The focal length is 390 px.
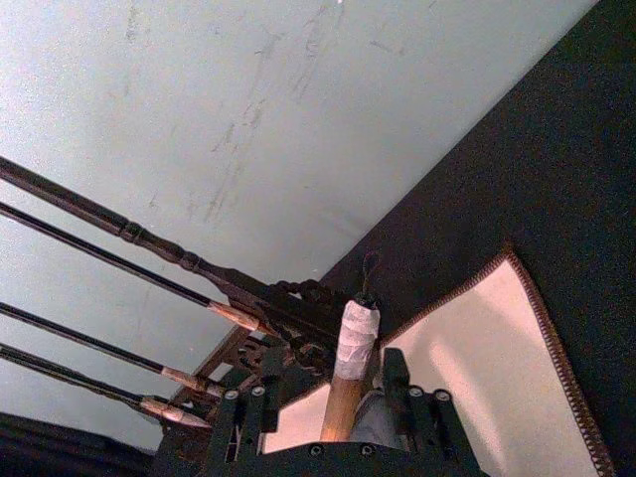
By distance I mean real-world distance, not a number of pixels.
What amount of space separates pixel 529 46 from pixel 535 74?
0.079 feet

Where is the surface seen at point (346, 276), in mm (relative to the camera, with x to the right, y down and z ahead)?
(34, 42, 436)

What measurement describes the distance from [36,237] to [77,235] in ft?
0.20

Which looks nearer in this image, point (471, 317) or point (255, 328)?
point (471, 317)

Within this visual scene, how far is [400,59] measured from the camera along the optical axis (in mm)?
318

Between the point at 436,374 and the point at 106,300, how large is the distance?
1.674 ft

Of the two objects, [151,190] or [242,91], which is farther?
[151,190]

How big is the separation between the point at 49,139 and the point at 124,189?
3.33 inches

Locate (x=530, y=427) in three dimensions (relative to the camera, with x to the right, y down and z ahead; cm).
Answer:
(9.9, 8.7, 17.8)

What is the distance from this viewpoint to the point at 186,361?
0.68 m

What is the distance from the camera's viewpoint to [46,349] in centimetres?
69.2

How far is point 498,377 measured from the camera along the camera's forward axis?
205 millimetres

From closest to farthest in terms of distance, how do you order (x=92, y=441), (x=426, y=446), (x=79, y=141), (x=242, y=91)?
(x=426, y=446) < (x=242, y=91) < (x=79, y=141) < (x=92, y=441)

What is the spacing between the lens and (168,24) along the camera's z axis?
0.32 m

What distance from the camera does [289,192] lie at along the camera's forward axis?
418 mm

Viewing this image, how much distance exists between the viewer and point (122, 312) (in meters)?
0.60

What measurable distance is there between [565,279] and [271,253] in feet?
1.10

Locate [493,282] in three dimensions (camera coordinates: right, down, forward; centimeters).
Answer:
(10.8, 2.7, 23.8)

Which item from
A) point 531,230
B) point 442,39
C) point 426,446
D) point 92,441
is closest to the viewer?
point 426,446

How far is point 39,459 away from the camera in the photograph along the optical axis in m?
0.88

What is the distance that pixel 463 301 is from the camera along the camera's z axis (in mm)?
253

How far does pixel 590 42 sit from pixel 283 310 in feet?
0.91
